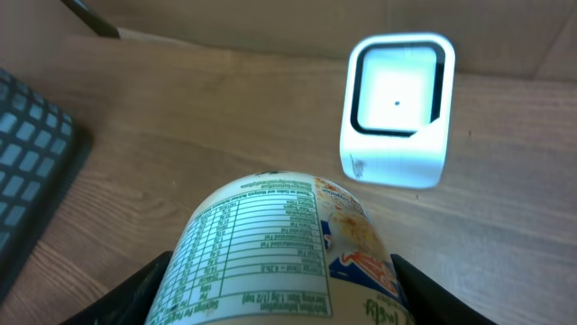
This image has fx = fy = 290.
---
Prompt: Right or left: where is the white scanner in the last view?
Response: Right

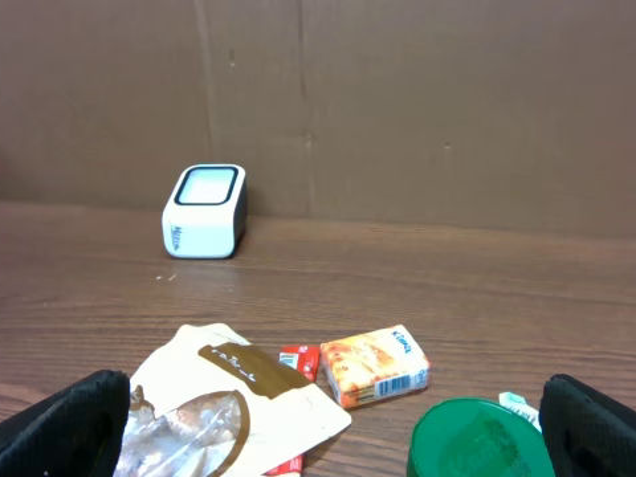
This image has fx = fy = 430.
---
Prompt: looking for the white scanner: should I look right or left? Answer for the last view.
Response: Left

